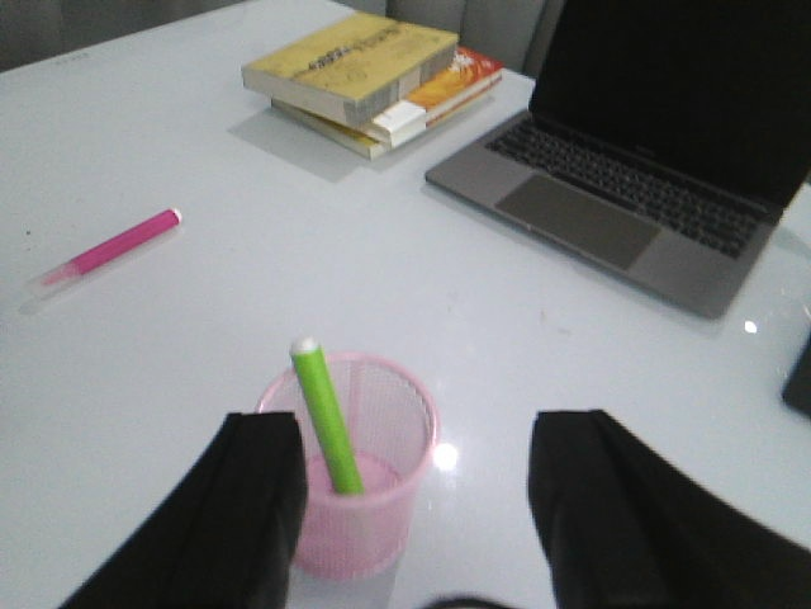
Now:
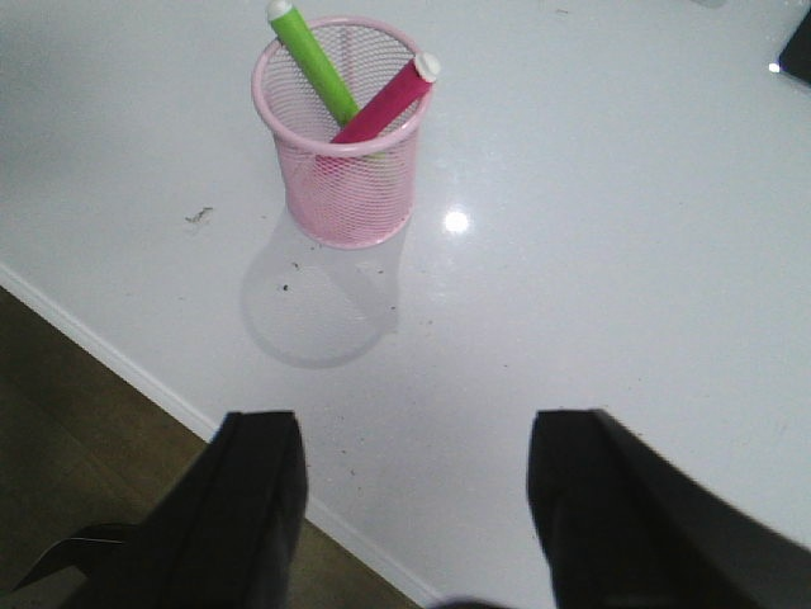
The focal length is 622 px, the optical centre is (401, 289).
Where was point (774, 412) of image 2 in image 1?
out of view
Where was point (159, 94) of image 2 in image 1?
[158, 389]
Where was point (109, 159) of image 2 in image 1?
[90, 460]
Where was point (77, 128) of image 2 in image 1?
[65, 422]
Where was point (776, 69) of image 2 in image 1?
[782, 405]
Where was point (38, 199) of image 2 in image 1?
[2, 505]
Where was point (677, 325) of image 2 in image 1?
out of view
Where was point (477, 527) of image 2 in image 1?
out of view
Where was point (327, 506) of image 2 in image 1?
out of view
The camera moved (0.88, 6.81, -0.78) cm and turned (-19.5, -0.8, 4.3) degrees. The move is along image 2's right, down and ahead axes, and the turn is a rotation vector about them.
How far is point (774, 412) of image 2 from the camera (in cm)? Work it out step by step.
Same point in image 1: out of view, so can't triangulate
Estimated depth ≈ 34.6 cm
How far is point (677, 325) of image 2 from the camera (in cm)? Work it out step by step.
Same point in image 1: out of view, so can't triangulate
Estimated depth ≈ 36.7 cm
